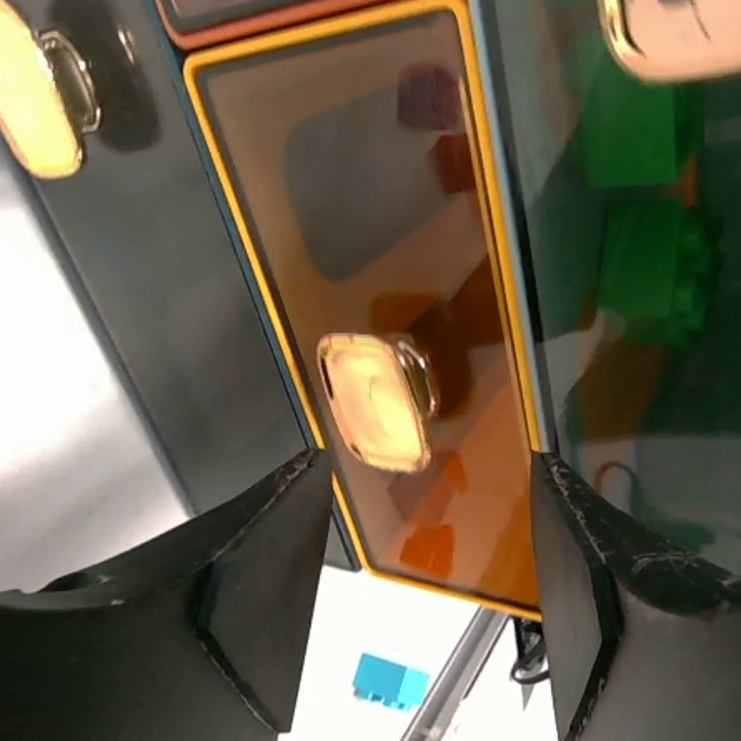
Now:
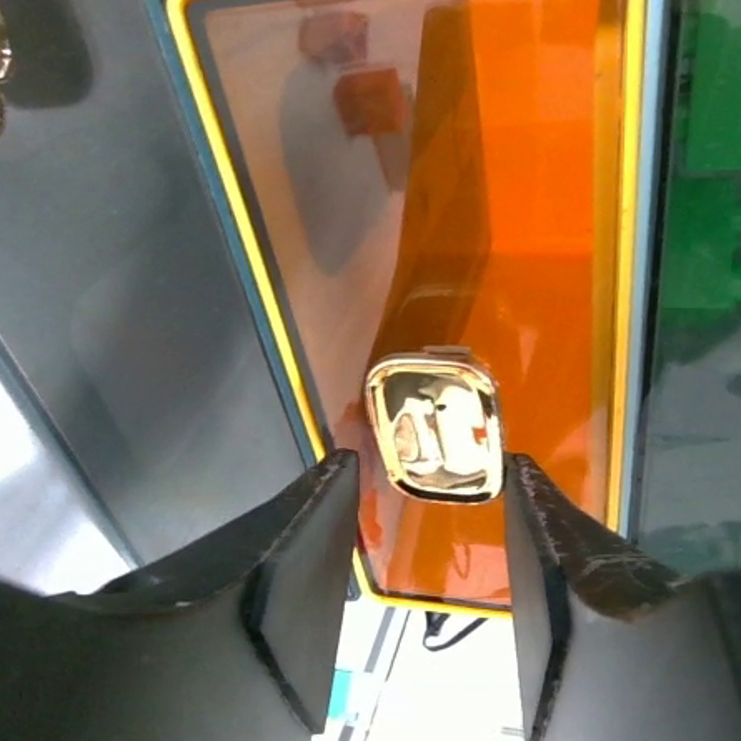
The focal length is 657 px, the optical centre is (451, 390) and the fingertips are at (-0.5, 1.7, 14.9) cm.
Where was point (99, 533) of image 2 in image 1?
[174, 499]
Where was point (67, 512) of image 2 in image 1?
[151, 479]
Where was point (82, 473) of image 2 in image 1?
[164, 447]
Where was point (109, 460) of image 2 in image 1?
[187, 436]
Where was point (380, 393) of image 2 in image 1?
[328, 371]
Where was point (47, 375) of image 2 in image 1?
[139, 360]
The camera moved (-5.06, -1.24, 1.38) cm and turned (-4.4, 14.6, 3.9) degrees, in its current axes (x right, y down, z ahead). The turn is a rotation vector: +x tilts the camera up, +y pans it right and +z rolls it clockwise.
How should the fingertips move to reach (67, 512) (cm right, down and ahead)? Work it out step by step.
Same point in image 1: (151, 479)
Lens distortion: small
With the camera's turn undone = (151, 479) rotated by (4.4, -14.6, -3.9) degrees = (-73, 468)
Shift in x = -73 - 67 = -140 px
Pixels from centre = -73 - 451 = -524 px
Depth = (focal length * move right - pixels from centre * move ahead) / shift = (657 * (-5.06) - (-524) * 1.38) / (-140) = (-3324.42 - (-723.12)) / (-140) = -2601.3 / (-140) = 18.6 cm
Right of the camera = (x - centre x) * depth / focal length = (67 - 451) * 18.6 / 657 = -10.9 cm
Down from the camera = (y - centre y) * depth / focal length = (512 - 390) * 18.6 / 657 = 3.5 cm
Offset = (right, down, depth) - fingertips = (-10.9, 3.5, 18.6) - (-0.5, 1.7, 14.9) = (-10.4, 1.8, 3.7) cm
Between the fingers? no
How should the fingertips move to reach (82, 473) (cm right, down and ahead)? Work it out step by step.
Same point in image 1: (164, 447)
Lens distortion: small
With the camera's turn undone = (164, 447) rotated by (4.4, -14.6, -3.9) degrees = (-60, 430)
Shift in x = -60 - 82 = -142 px
Pixels from centre = -60 - 451 = -511 px
Depth = (focal length * move right - pixels from centre * move ahead) / shift = (657 * (-5.06) - (-511) * 1.38) / (-142) = (-3324.42 - (-705.18)) / (-142) = -2619.24 / (-142) = 18.4 cm
Right of the camera = (x - centre x) * depth / focal length = (82 - 451) * 18.4 / 657 = -10.3 cm
Down from the camera = (y - centre y) * depth / focal length = (473 - 390) * 18.4 / 657 = 2.3 cm
Offset = (right, down, depth) - fingertips = (-10.3, 2.3, 18.4) - (-0.5, 1.7, 14.9) = (-9.8, 0.6, 3.5) cm
Between the fingers? no
